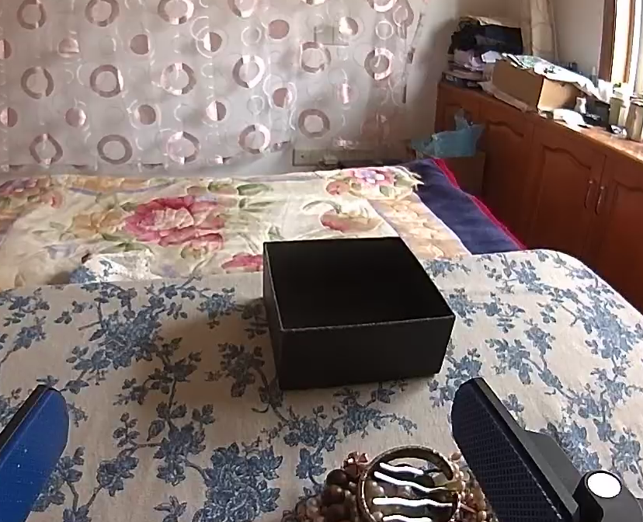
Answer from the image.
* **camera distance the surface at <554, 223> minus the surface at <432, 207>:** 0.25 metres.
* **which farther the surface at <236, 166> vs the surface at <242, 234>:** The surface at <236, 166>.
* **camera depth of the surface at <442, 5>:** 2.10 metres.
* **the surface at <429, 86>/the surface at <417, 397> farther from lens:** The surface at <429, 86>.
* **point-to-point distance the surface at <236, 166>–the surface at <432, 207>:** 1.13 metres.
